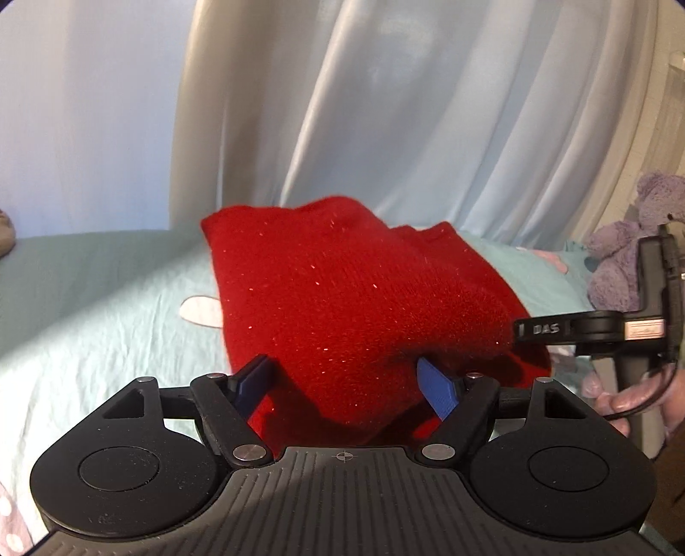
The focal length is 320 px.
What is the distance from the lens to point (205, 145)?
340mm

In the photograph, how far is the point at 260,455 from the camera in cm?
5.9

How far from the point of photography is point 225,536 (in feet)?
0.120

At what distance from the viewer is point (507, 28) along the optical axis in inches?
12.46

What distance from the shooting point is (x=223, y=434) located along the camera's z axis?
0.066m

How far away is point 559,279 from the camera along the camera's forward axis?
457 mm

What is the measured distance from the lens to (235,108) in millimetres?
326

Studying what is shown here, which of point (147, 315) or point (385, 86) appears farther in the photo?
point (385, 86)

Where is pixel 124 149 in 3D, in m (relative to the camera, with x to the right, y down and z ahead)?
(-0.270, -0.163, 0.306)

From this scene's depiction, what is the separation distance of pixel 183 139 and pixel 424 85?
320 mm

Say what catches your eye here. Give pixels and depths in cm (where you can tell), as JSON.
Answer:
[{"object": "red knitted sweater", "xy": [343, 299]}, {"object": "pale green bedsheet", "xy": [107, 299], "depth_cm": 26.1}]

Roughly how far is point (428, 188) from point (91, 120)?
20.09 inches

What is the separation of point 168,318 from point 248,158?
228 millimetres

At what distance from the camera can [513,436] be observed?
0.060 metres

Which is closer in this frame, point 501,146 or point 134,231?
point 134,231

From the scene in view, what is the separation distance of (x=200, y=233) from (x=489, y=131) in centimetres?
46.6

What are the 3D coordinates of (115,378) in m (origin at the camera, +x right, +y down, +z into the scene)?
(-0.182, 0.079, 0.202)

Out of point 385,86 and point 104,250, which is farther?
point 385,86
